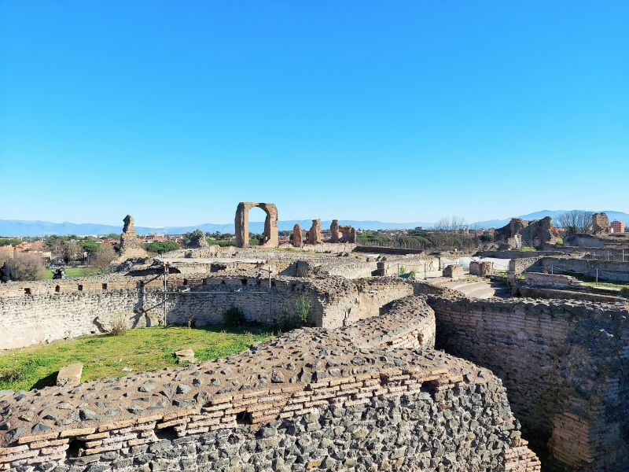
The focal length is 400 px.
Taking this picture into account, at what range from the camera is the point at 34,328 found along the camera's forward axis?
12414mm

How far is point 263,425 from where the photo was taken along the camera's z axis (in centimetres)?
427

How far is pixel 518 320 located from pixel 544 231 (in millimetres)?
41327

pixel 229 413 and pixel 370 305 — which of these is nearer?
pixel 229 413

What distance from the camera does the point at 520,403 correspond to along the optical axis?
7988mm

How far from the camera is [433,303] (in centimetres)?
973

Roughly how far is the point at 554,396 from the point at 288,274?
14.6m

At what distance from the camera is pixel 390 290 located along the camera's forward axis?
1280 cm

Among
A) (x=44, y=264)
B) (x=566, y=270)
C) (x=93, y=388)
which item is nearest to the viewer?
(x=93, y=388)

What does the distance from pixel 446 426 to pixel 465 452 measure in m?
0.49

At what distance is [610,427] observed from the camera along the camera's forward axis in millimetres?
6316

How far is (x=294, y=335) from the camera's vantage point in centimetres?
638

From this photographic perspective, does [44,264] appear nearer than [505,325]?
No

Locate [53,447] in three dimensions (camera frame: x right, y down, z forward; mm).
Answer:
(-2304, 1860, 3520)

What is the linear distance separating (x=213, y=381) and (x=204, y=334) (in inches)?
353

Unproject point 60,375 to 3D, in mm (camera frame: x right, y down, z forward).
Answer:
(-5373, 2948, 8438)

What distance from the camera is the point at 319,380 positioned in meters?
4.54

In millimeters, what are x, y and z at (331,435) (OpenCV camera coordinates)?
(190, 2246, 4500)

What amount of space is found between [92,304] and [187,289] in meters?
3.14

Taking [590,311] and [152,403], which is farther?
[590,311]

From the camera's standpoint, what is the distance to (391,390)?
16.0ft

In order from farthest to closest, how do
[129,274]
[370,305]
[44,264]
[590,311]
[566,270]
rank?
[44,264] > [566,270] > [129,274] > [370,305] > [590,311]

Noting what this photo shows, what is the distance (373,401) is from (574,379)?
4085 mm
